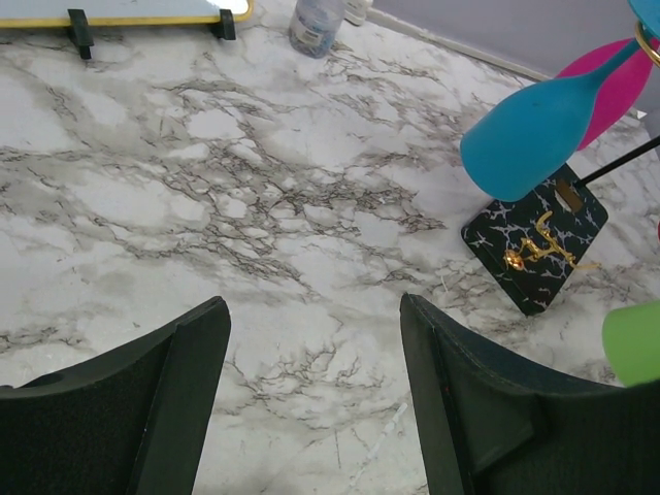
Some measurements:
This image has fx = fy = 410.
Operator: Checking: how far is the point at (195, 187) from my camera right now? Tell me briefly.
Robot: About 38.9 centimeters.
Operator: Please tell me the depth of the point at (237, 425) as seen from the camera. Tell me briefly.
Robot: About 32.7 centimeters.
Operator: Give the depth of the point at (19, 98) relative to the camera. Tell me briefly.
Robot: Looks like 35.5 centimeters.
